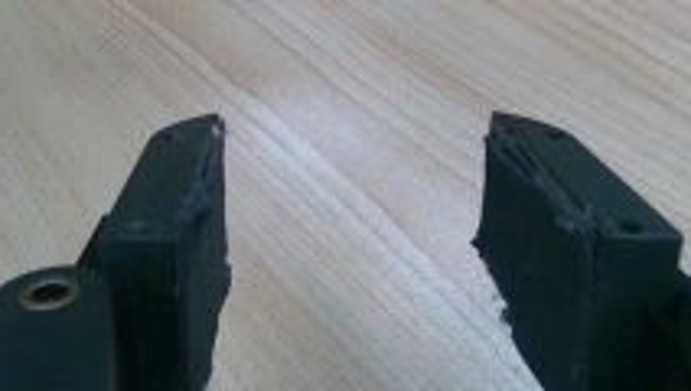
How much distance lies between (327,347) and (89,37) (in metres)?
0.12

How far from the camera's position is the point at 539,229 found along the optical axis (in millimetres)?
88

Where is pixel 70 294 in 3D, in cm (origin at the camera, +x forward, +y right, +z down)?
(6.9, -2.7, 1.0)

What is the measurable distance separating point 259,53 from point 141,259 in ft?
0.45

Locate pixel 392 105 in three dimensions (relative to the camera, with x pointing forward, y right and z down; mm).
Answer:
(185, 12, -24)

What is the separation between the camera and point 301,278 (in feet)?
0.54

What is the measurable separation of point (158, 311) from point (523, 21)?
0.495ft

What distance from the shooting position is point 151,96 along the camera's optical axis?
0.643 ft

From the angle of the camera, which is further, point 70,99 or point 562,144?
point 70,99

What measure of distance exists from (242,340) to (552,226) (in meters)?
0.09

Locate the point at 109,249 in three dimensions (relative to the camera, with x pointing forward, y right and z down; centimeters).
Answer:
(7.2, -2.4, 0.5)

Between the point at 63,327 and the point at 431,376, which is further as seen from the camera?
the point at 431,376

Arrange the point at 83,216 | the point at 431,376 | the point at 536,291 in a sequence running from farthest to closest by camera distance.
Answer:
the point at 83,216, the point at 431,376, the point at 536,291

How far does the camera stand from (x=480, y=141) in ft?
0.58

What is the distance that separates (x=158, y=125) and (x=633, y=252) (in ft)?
0.47

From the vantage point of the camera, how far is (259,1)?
210 millimetres

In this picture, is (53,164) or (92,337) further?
(53,164)

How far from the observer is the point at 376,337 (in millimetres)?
157

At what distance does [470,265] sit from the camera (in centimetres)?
16.2

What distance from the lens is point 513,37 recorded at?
19.2cm

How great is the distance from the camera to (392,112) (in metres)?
0.18

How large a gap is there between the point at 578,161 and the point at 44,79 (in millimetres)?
168

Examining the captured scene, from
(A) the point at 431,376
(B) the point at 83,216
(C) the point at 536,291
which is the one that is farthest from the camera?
(B) the point at 83,216
